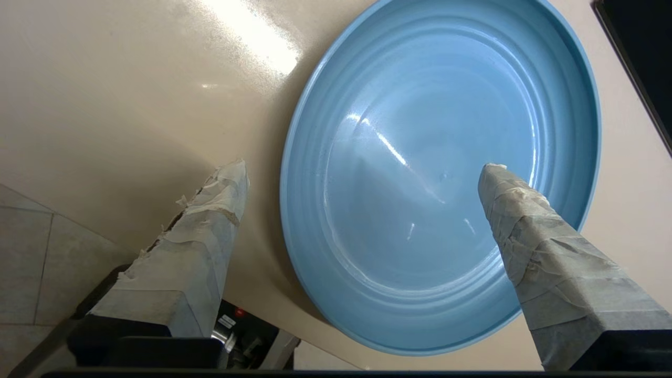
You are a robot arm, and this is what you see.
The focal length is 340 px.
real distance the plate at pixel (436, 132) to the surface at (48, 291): 114cm
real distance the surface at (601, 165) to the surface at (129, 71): 30cm
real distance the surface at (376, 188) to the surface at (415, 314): 8cm
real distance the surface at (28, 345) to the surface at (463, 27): 127cm
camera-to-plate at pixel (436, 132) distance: 19cm
